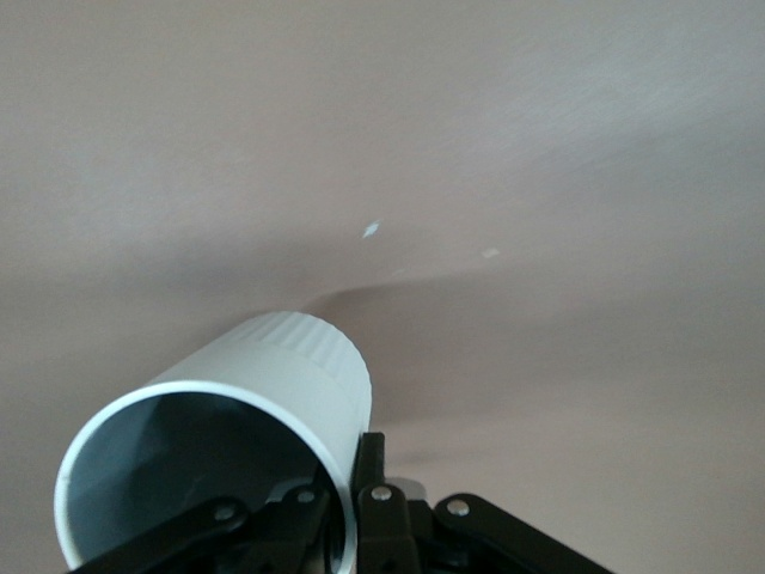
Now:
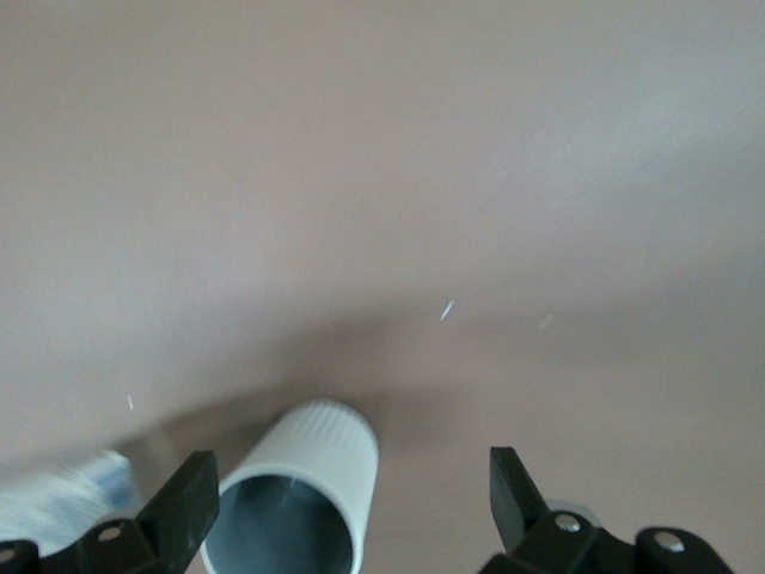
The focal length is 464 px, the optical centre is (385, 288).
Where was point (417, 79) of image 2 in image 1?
out of view
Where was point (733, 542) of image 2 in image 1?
[687, 513]
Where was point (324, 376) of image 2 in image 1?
[220, 290]
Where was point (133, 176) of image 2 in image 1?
out of view
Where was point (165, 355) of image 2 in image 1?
[11, 249]
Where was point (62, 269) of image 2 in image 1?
out of view
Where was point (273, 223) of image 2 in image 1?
[157, 77]
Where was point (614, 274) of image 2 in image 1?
[599, 186]
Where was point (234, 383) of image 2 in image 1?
[105, 291]
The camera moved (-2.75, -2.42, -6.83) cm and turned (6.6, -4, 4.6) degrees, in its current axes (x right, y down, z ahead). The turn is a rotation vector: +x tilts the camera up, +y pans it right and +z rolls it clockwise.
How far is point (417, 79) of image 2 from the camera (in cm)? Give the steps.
Match in image 1: out of view, so can't triangulate
Depth by eye ≈ 29.4 cm
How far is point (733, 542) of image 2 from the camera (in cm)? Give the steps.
Match in image 1: (687, 513)
Lens distortion: small
With the camera's turn undone = (687, 513) rotated by (-6.6, 4, -4.6) degrees = (780, 568)
Parallax in x = 780 − 733 = 47 px
Pixels from centre = 780 − 385 = 395 px
Depth = (focal length × move right − pixels from centre × move ahead) / parallax = (464 × (-2.75) − 395 × (-6.83)) / 47 = (-1276 − (-2697.85)) / 47 = 1421.85 / 47 = 30.3 cm
